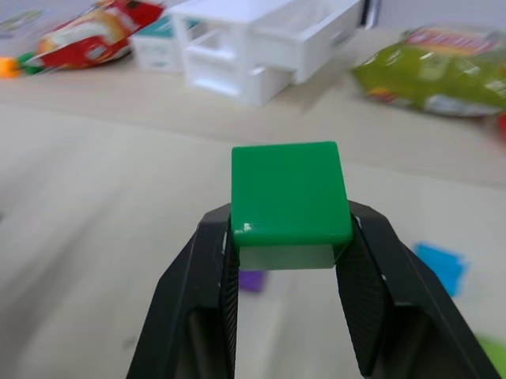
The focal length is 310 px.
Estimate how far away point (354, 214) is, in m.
0.076
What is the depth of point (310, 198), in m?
0.080
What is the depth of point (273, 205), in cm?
8.0
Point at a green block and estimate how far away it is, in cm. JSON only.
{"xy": [289, 197], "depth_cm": 8.1}
